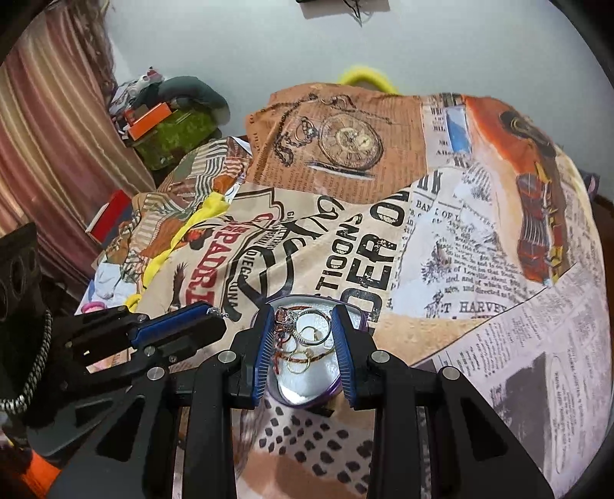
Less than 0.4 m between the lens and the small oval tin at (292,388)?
yep

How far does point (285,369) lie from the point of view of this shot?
0.179 m

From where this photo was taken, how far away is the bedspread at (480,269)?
0.182 m

